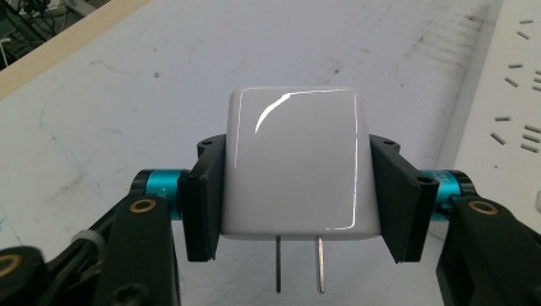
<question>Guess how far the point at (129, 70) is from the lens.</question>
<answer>About 0.241 m</answer>
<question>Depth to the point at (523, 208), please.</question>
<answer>About 0.128 m</answer>
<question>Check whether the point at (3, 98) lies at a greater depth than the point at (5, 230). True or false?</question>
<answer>True</answer>
